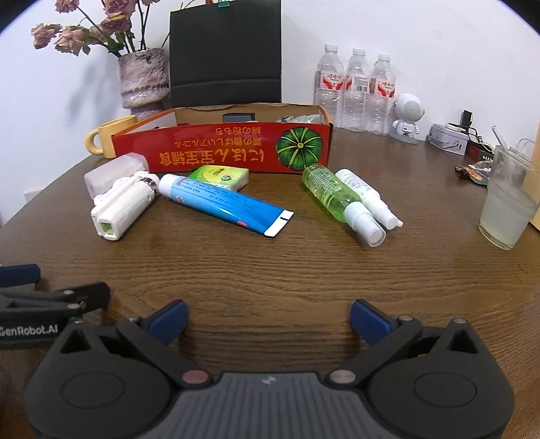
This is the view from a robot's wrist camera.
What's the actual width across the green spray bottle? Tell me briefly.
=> I'd put it at 0.031 metres.
